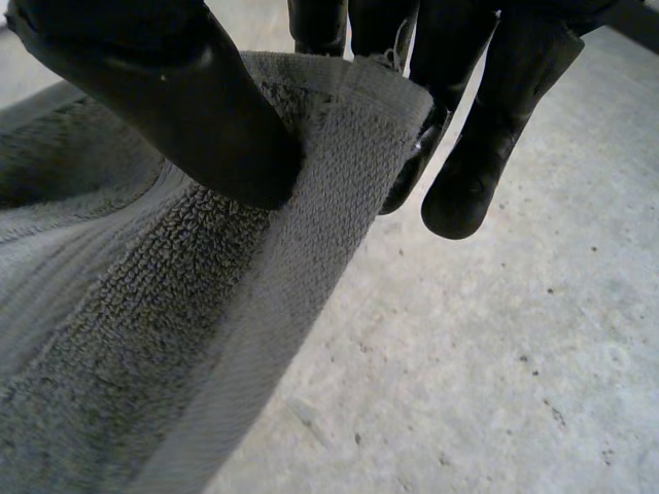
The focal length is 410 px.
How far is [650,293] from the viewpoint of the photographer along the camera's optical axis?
0.632 meters

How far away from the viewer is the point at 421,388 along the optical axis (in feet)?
1.731

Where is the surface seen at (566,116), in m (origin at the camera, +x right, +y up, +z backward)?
(0.498, 0.262, -0.831)

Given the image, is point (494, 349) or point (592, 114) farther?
point (592, 114)

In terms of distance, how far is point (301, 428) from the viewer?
48.8cm

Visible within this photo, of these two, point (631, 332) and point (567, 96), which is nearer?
point (631, 332)

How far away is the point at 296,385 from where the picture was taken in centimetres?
51.2

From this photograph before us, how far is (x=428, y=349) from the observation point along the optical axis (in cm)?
55.7

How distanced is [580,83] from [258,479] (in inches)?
38.95

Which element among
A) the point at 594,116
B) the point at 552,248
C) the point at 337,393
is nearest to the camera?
the point at 337,393

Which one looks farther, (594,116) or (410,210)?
(594,116)

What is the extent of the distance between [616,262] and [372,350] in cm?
44.2

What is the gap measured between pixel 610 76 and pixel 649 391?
2.330ft

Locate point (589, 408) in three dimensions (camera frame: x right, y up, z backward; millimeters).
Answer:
(351, -219, -535)

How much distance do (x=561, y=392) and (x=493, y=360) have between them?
0.097 m

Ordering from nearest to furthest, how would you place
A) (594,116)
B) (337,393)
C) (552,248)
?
(337,393), (552,248), (594,116)

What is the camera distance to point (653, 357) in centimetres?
57.7

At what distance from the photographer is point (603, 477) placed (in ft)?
1.616

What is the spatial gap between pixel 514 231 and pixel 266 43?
1.990 ft

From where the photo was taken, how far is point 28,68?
2.329 feet

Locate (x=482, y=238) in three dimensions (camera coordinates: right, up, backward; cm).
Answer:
(25.7, 0.9, -66.6)

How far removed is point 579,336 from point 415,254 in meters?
0.263

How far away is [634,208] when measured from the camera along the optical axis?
0.720m
